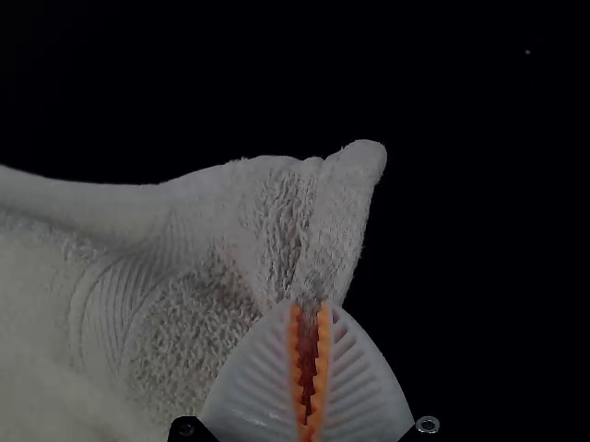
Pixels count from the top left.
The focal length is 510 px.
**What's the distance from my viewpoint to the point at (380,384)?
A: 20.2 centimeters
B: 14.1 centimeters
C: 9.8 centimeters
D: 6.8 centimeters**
C

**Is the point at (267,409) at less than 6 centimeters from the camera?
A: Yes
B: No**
B

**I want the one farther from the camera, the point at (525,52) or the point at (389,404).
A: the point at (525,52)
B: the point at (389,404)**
A

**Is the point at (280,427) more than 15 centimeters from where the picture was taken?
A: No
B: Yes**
A

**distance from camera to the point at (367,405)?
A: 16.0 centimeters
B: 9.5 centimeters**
B

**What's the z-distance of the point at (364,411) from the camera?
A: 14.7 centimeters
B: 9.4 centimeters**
B

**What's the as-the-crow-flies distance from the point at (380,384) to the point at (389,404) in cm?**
0.5 centimeters

